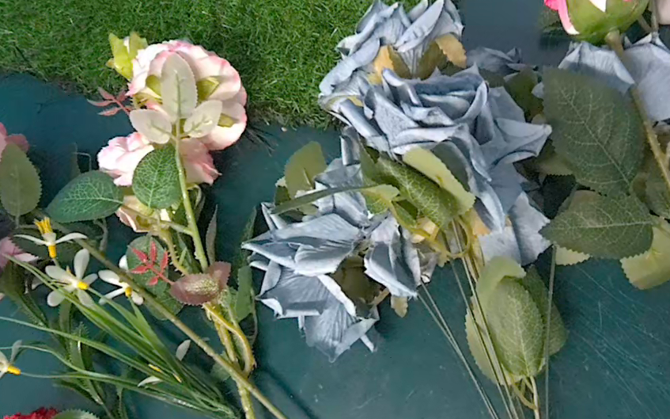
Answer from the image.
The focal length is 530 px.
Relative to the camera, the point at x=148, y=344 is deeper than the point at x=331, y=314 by 72 mm.
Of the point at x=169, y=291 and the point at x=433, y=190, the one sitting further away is the point at x=169, y=291.
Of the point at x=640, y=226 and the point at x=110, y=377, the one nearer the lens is the point at x=640, y=226.
